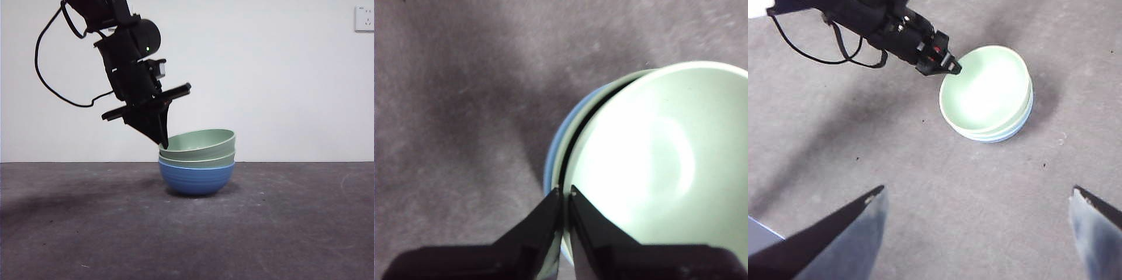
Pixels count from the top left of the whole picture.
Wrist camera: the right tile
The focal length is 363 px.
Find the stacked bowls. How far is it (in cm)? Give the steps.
Location: (988, 96)
Endpoints: (954, 129), (1023, 60)
Size in the image = sqrt((1023 - 954)**2 + (129 - 60)**2) = 98 px
Actual size ~ 13.9 cm
Depth = focal length * actual size / size in the image = 363 * 13.9 / 98 = 51.5 cm
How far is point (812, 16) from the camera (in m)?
0.783
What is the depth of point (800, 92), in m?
0.678
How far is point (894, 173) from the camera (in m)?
0.562
